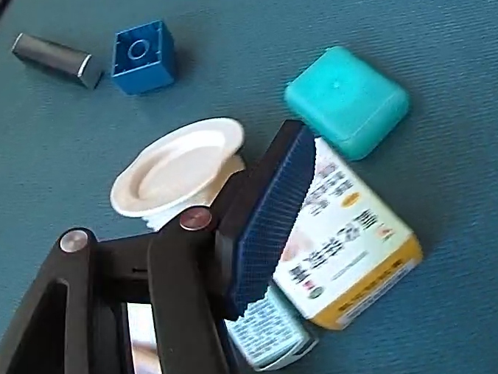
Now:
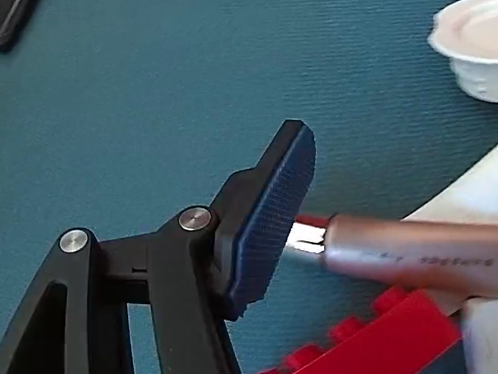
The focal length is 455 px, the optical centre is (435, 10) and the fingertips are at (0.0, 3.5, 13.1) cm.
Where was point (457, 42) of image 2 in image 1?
[129, 195]
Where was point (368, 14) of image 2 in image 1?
[114, 147]
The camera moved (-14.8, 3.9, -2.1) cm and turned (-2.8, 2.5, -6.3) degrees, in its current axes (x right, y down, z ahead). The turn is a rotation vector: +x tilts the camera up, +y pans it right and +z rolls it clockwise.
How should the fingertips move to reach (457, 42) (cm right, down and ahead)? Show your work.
In image 1: (129, 195)
Lens distortion: too large to triangulate
Depth by eye ≈ 16.2 cm
Right of the camera = (x − centre x) × depth ÷ focal length = (457 − 435) × 16.2 ÷ 455 = 0.8 cm
Down from the camera = (y − centre y) × depth ÷ focal length = (42 − 10) × 16.2 ÷ 455 = 1.1 cm
Offset = (right, down, depth) − fingertips = (0.8, 1.1, 16.2) − (0.0, 3.5, 13.1) = (0.8, -2.4, 3.1) cm
Between the fingers? no
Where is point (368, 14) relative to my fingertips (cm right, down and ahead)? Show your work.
In image 1: (114, 147)
Lens distortion: too large to triangulate
Depth by eye ≈ 20.5 cm
Right of the camera = (x − centre x) × depth ÷ focal length = (368 − 435) × 20.5 ÷ 455 = -3.0 cm
Down from the camera = (y − centre y) × depth ÷ focal length = (14 − 10) × 20.5 ÷ 455 = 0.2 cm
Offset = (right, down, depth) − fingertips = (-3.0, 0.2, 20.5) − (0.0, 3.5, 13.1) = (-3.0, -3.3, 7.4) cm
Between the fingers? no
